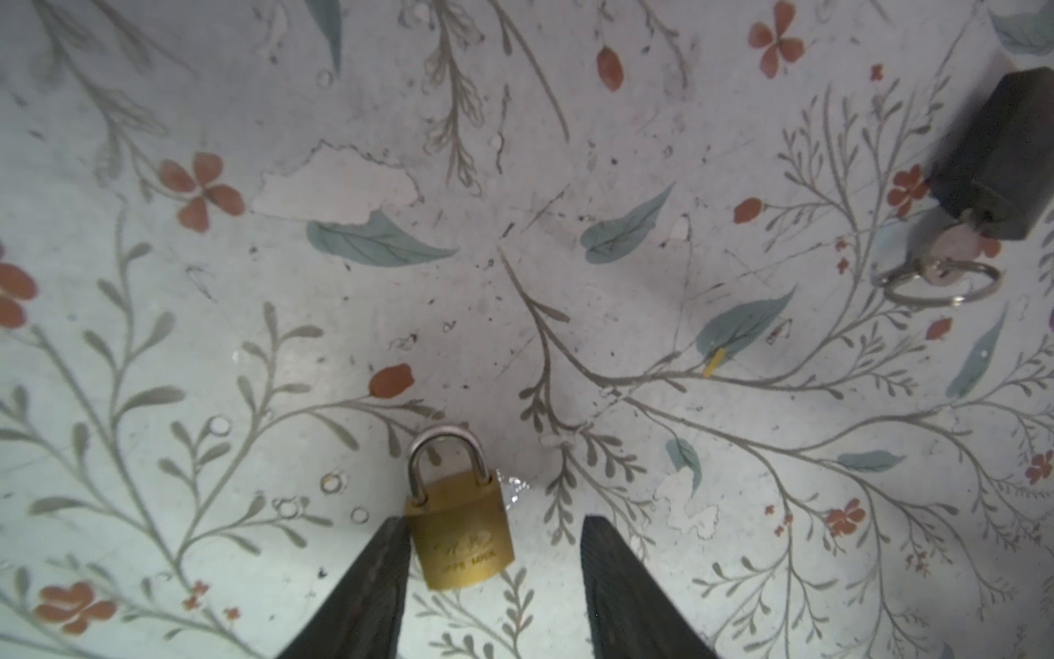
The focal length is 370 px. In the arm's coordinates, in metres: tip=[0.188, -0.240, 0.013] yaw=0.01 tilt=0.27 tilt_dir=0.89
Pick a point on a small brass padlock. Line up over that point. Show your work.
Small brass padlock: pixel (455, 511)
Spot straight below the gripper: (493, 539)
Error right in the picture ≈ -0.010 m
Error up in the picture ≈ 0.010 m
Picture right, in the arm's axes = (cos(yaw), sin(yaw)) = (cos(0.01), sin(0.01)) = (1.000, 0.010)
Picture up, in the arm's axes = (-sin(yaw), cos(yaw)) = (-0.010, 1.000)
Move = error right · picture right + error up · picture up = -0.010 · (1.000, 0.010) + 0.010 · (-0.010, 1.000) = (-0.010, 0.010) m
New position = tip + move = (0.188, -0.240) + (-0.010, 0.010) = (0.178, -0.230) m
Length of the move = √((-0.010)² + 0.010²) = 0.014 m
Lined up before the move (within 0.02 m)? 0.014 < 0.02, so yes
